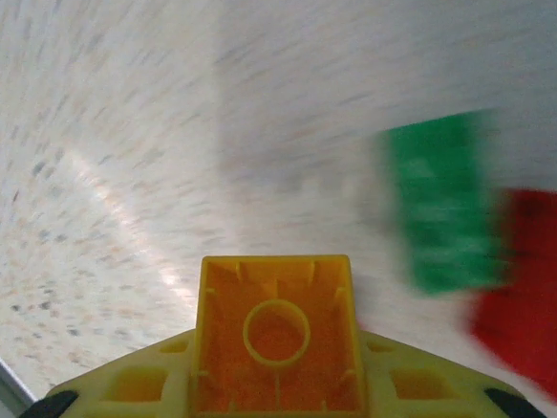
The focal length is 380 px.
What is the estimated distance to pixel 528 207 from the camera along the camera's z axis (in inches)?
5.43

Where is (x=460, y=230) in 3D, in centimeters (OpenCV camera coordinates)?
(6.4, 0.7, 13.3)

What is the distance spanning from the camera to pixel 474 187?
0.131 meters

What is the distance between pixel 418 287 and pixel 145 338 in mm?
114

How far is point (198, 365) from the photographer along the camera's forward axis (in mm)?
68

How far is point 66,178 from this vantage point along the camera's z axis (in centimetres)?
14.9

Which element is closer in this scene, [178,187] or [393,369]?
[393,369]

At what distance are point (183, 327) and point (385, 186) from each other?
103 mm

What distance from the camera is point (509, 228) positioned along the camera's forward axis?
0.469 feet

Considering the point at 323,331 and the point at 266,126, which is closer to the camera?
the point at 323,331

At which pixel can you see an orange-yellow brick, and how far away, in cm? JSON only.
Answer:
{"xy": [276, 337], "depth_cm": 8.0}

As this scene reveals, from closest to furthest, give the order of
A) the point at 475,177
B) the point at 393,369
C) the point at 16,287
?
the point at 393,369
the point at 475,177
the point at 16,287

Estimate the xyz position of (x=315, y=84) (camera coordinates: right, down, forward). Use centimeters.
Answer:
(1.4, -4.8, 14.5)

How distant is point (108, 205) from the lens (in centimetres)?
15.1

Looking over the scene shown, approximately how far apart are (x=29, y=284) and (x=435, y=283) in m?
0.163

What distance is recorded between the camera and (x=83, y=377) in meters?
0.066

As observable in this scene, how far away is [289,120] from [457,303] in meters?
0.104

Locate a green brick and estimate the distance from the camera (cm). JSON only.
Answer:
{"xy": [443, 203], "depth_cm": 13.2}

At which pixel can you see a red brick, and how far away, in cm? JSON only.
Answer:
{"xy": [529, 304], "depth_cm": 12.5}

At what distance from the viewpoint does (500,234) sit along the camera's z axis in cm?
14.2
